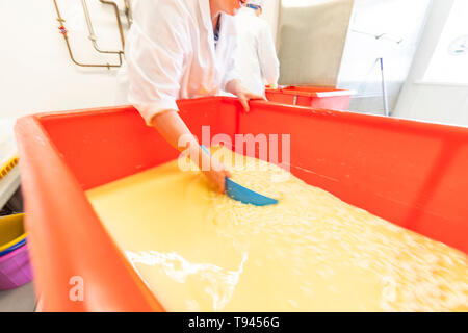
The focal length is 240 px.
the blue plastic paddle near [244, 191] to the point at [351, 153] dist: 434 millimetres
the blue plastic paddle range from camera: 881 millimetres
depth to the point at [263, 114]: 1120 millimetres
point-to-point distance the point at [414, 130]–the point at [263, 114]: 583 millimetres
measured depth of the point at [414, 130]: 765 millimetres
